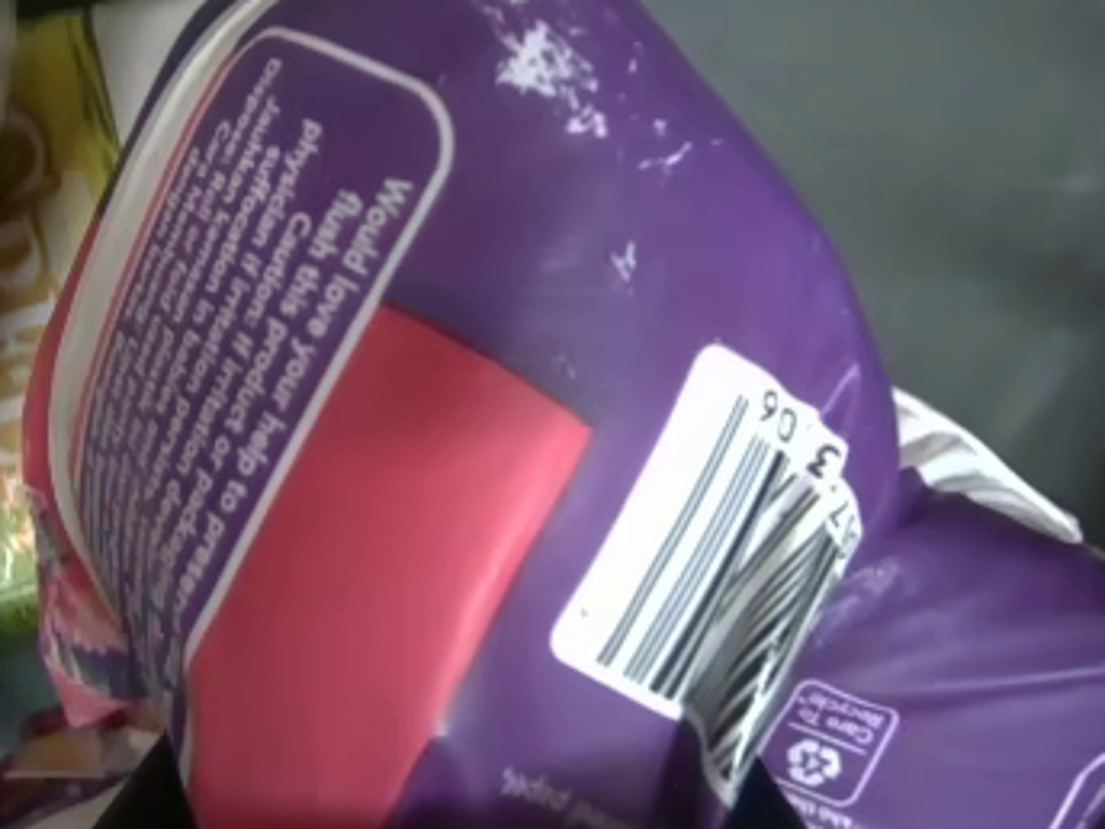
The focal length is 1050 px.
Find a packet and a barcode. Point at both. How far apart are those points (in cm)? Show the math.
Packet: at (460, 438), depth ≈ 6.2 cm
Barcode: at (730, 541), depth ≈ 6.6 cm
Offset across the image ≈ 1.8 cm
Depth offset = 6.6 − 6.2 = 0.4 cm
Distance = √(offset across the image² + depth offset²) = √(1.8² + 0.4²) = 1.8 cm
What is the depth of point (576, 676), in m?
0.064
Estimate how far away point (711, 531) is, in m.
0.065
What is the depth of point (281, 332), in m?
0.066
